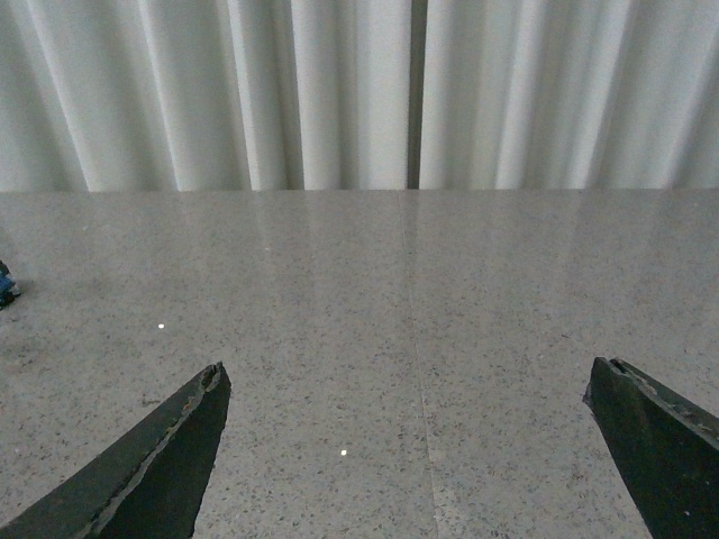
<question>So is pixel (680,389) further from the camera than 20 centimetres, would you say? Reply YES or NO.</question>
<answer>YES</answer>
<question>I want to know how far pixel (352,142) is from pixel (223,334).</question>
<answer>41.8 centimetres</answer>
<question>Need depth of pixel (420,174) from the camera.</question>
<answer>69.3 centimetres</answer>
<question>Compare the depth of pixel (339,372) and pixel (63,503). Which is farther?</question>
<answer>pixel (339,372)</answer>
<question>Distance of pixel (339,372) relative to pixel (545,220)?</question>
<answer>38.1 centimetres</answer>
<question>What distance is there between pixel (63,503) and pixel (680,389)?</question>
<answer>37.6 centimetres</answer>
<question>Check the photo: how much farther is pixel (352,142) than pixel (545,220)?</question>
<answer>11.3 centimetres</answer>
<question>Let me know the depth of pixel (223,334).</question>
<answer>37.7 centimetres</answer>
